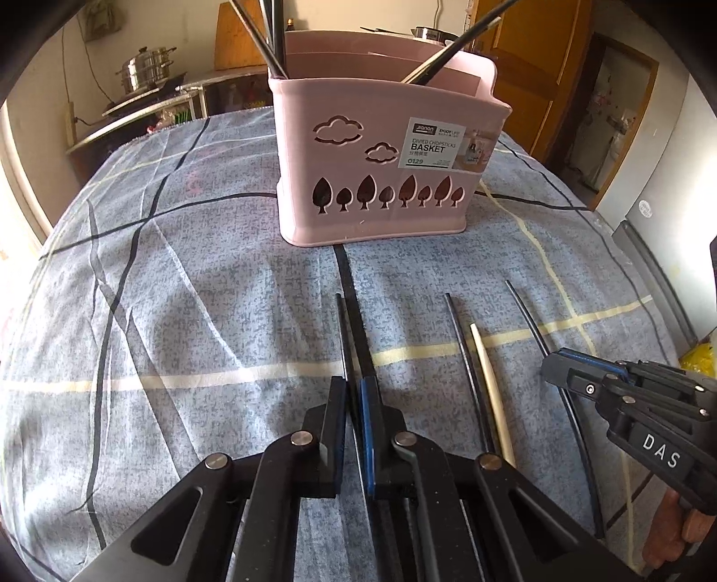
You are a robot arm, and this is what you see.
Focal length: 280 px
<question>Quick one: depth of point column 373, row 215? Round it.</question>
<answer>The depth is 18 cm.</answer>
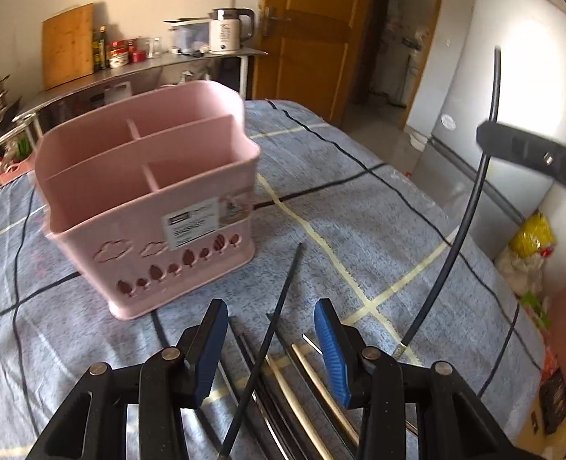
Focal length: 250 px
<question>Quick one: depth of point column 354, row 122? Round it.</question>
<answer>The depth is 237 cm.</answer>
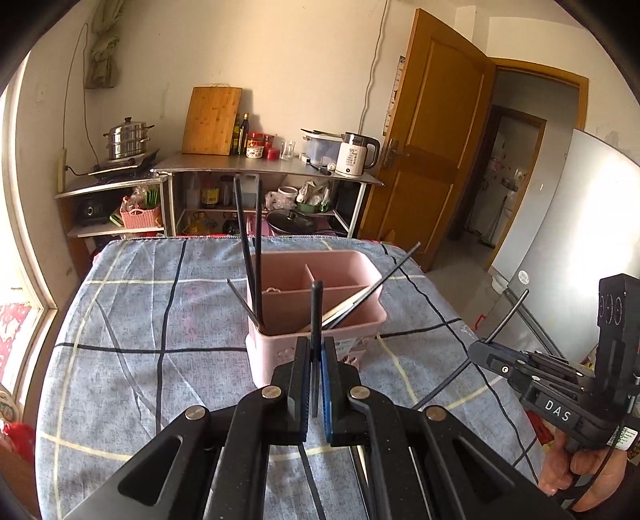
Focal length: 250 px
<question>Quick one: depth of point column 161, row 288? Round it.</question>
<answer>The depth is 37 cm.</answer>
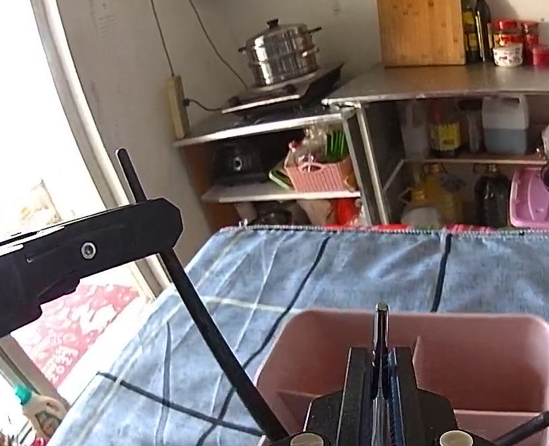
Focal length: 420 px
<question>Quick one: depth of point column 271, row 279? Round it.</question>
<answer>The depth is 53 cm.</answer>
